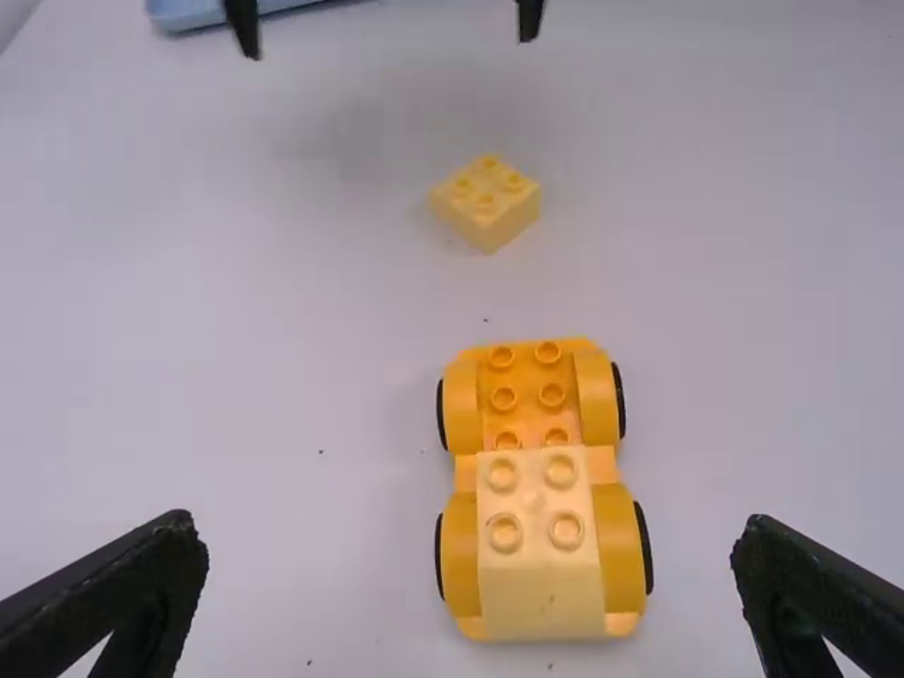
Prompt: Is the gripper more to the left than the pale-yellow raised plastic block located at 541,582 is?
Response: yep

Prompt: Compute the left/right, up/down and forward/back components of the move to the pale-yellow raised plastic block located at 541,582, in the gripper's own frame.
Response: 0.8 inches right, 1.8 inches down, 1.2 inches forward

